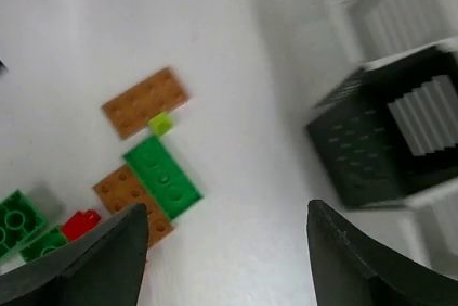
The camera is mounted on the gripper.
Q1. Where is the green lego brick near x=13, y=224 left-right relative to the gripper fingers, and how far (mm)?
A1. 156 millimetres left.

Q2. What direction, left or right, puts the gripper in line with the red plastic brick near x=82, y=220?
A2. Left.

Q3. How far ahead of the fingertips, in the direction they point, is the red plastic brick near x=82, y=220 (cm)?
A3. 7.6 centimetres.

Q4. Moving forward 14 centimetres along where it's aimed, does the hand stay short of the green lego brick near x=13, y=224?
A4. No.

